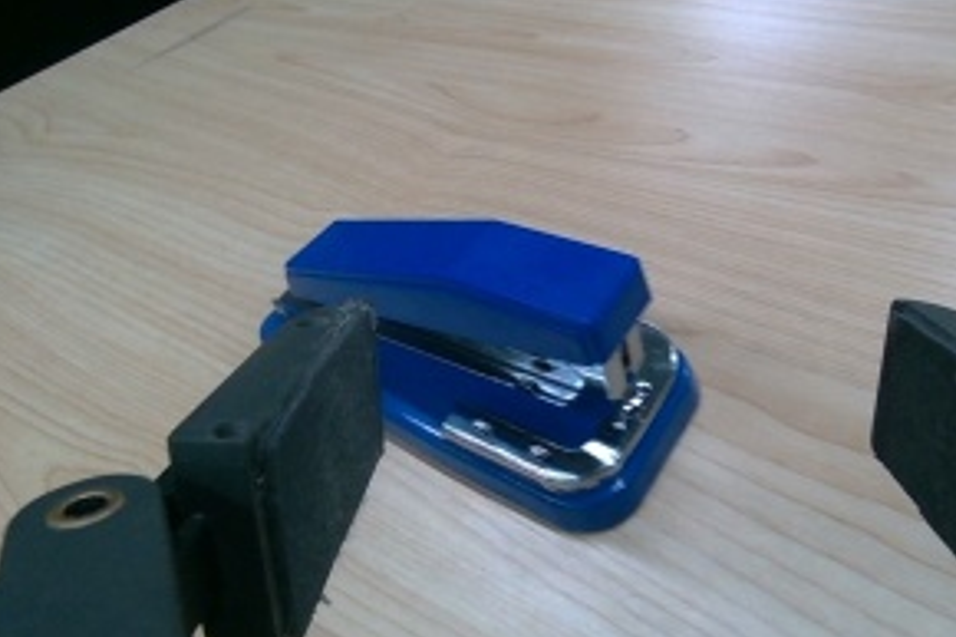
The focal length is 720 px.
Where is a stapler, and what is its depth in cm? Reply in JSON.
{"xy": [542, 394], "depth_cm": 17.4}
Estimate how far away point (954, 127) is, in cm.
26.1
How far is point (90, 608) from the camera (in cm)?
5.1
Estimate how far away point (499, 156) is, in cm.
29.5
